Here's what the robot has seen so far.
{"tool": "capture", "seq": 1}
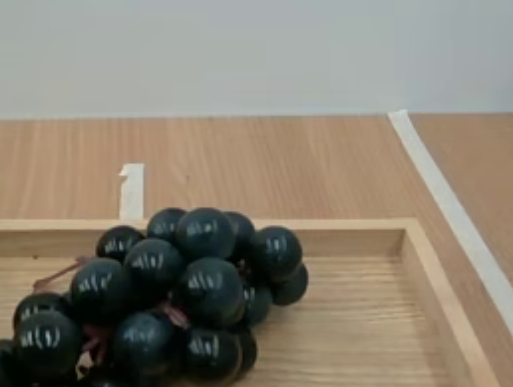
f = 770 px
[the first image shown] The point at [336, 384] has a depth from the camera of 288 millimeters.
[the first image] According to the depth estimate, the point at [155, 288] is 257 millimeters from the camera.
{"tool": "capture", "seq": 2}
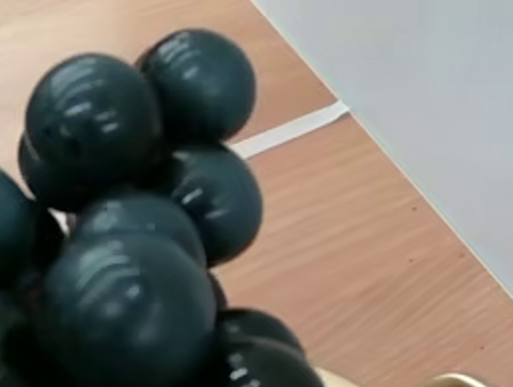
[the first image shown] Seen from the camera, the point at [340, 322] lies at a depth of 318 millimeters.
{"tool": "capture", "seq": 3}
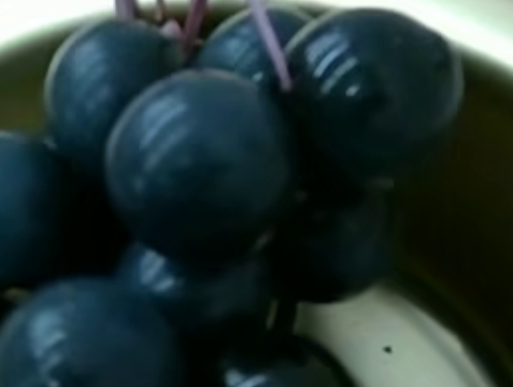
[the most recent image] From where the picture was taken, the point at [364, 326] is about 160 millimeters away.
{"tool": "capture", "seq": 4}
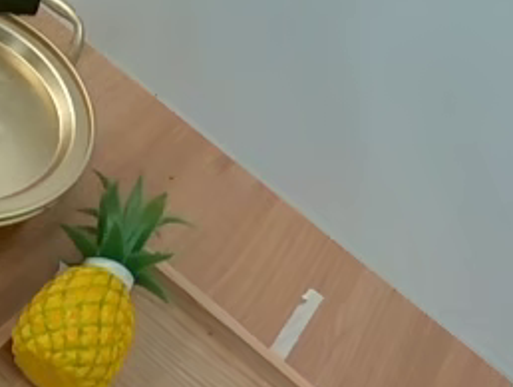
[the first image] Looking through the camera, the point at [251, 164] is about 440 millimeters away.
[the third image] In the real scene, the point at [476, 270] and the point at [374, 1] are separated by 57 millimeters, point to point.
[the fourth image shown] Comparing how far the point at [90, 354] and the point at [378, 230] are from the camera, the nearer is the point at [90, 354].
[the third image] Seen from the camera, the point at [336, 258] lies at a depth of 96 millimeters.
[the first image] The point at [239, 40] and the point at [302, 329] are 211 millimeters apart.
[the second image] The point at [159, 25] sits 516 millimeters from the camera.
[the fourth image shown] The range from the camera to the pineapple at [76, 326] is 360 millimeters.
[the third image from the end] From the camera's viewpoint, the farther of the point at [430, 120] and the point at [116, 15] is the point at [116, 15].
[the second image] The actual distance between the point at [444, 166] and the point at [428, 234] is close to 37 millimeters.
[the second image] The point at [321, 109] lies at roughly 484 millimeters from the camera.
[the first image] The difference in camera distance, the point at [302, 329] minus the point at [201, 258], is 45 millimeters.
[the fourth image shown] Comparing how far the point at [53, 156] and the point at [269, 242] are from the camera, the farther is the point at [269, 242].
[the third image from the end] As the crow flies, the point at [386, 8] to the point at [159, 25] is 162 millimeters.
